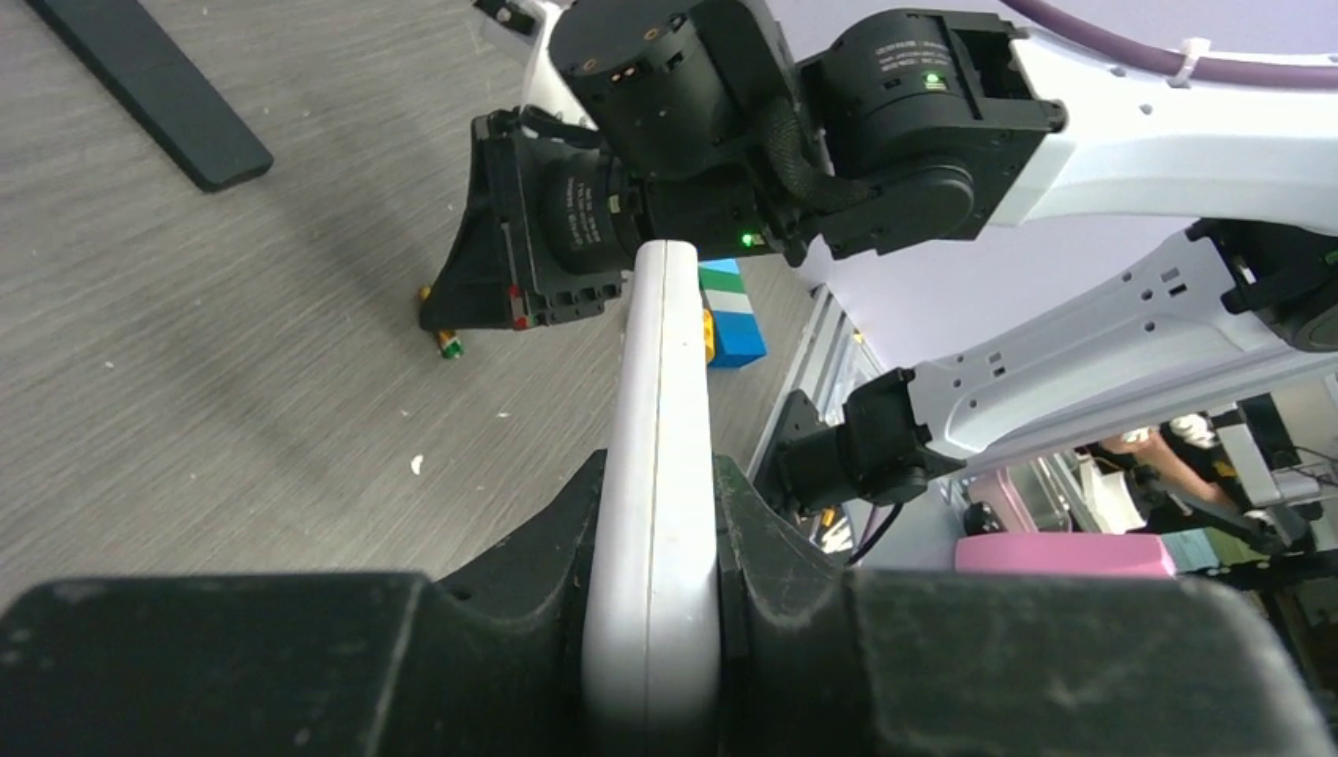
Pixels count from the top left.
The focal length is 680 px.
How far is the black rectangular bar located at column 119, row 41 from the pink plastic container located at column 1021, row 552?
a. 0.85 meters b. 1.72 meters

a. 0.85 meters

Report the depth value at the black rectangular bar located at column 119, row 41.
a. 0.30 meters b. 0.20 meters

a. 0.30 meters

